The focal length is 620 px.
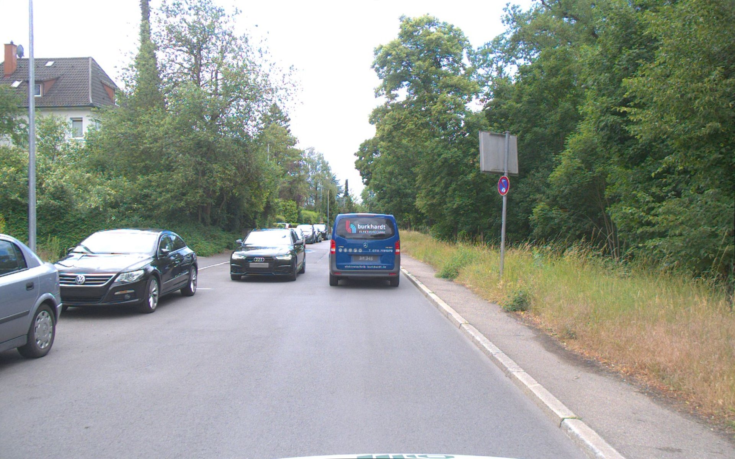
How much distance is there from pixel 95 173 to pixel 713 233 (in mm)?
30025

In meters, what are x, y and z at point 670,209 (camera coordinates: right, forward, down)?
(4.48, 9.34, -0.24)

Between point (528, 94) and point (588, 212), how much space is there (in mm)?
7313

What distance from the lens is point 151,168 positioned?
31.0 meters

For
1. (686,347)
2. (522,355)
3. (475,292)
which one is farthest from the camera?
(475,292)

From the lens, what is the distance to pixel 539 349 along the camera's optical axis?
7.80 metres

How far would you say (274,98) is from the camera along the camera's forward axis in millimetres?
34527

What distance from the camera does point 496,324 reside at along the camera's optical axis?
31.4ft

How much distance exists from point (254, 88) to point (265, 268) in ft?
56.7

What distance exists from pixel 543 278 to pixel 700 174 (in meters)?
2.93

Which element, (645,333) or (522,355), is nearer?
(645,333)

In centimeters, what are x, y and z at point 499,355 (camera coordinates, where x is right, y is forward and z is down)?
(147, 722, 144)

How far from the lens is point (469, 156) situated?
118ft

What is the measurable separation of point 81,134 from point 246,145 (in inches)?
678

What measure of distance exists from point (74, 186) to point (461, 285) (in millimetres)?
22060

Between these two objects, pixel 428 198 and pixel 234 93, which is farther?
pixel 428 198

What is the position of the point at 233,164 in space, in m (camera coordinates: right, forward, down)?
(-7.19, 31.80, -3.03)

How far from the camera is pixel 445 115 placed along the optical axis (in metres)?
36.9

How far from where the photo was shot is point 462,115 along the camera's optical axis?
36.5m

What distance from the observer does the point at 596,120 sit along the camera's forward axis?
2067 cm

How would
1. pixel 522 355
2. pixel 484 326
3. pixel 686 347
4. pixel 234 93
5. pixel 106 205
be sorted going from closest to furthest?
pixel 686 347, pixel 522 355, pixel 484 326, pixel 106 205, pixel 234 93

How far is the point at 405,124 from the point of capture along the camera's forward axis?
38.3 m

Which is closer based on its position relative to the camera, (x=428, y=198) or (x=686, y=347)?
(x=686, y=347)
